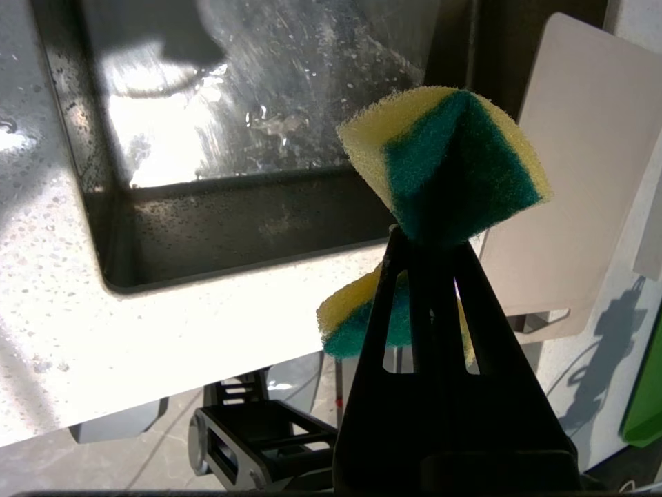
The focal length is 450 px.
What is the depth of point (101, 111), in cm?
45.8
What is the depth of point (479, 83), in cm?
66.5
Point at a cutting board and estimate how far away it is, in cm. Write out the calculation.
Location: (603, 83)
Edges: (518, 314), (618, 38)
Size in the image = √((618 - 518)² + (314 - 38)²) = 294 px
Real size ≈ 32.8 cm
Distance = focal length · real size / size in the image = 450 · 32.8 / 294 = 50.2 cm
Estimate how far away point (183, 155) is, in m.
0.509
